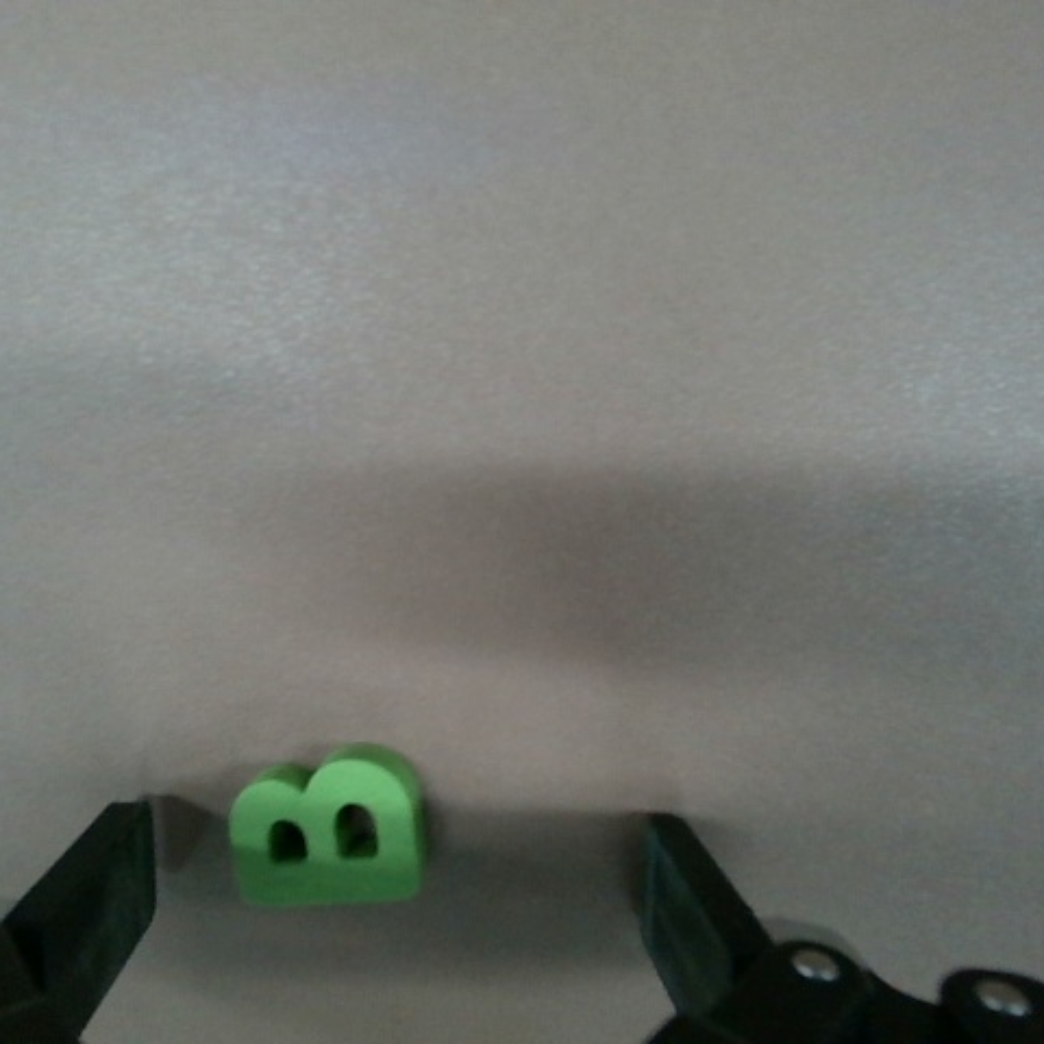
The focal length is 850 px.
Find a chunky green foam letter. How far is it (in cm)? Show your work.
Location: (329, 836)
Edge pixels: (229, 829), (422, 820)
Span in the image = √((422 - 229)² + (829 - 820)²) = 193 px
Real span ≈ 3.2 cm
Distance from the camera = focal length × real span / span in the image = 850 × 3.2 / 193 = 14.1 cm
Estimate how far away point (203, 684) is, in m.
0.144
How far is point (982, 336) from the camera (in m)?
0.128
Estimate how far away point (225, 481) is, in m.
0.139
